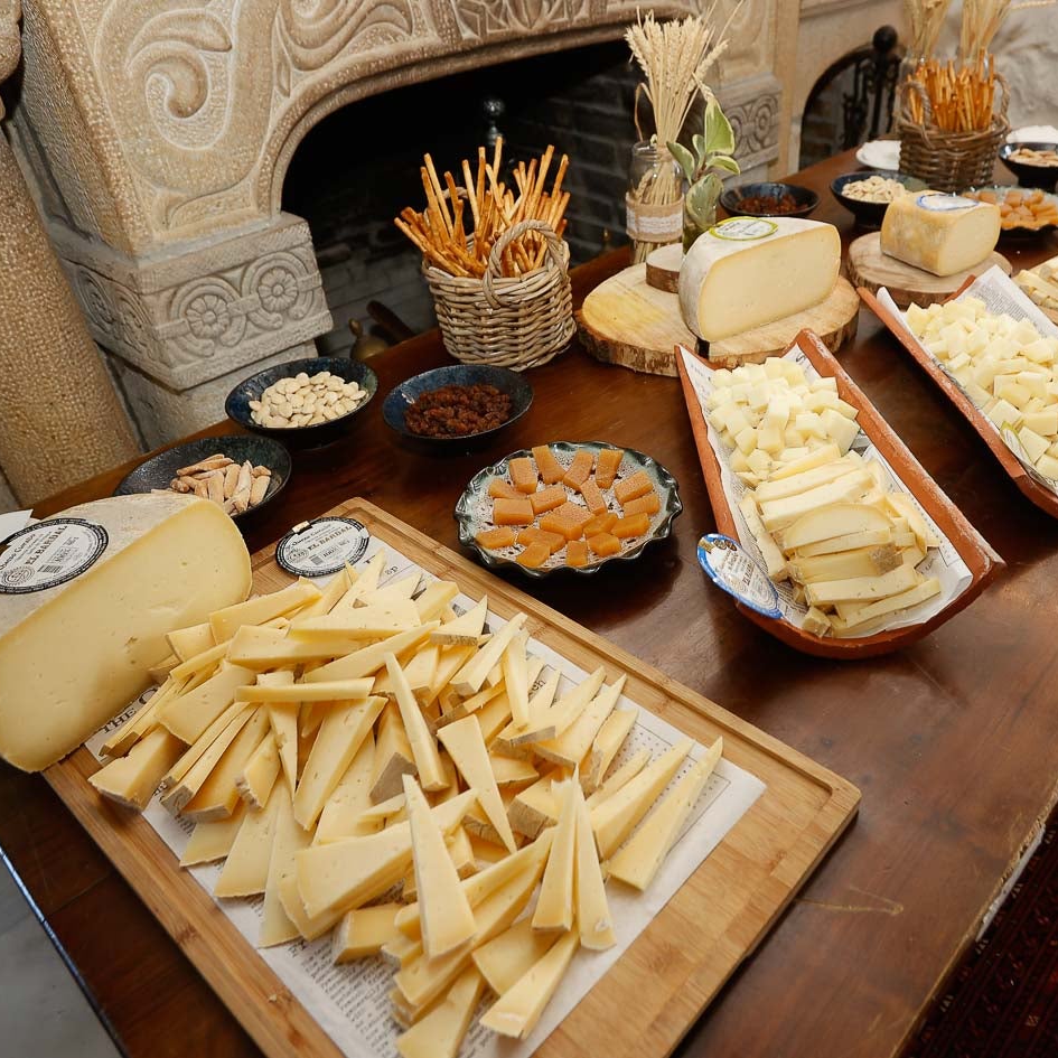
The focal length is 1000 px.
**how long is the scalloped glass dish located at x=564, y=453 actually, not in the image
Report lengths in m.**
about 0.197 metres

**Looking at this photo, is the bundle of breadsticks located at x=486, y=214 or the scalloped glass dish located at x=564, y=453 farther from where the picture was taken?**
the bundle of breadsticks

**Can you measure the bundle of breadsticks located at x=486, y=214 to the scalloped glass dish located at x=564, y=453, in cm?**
about 34.9 centimetres

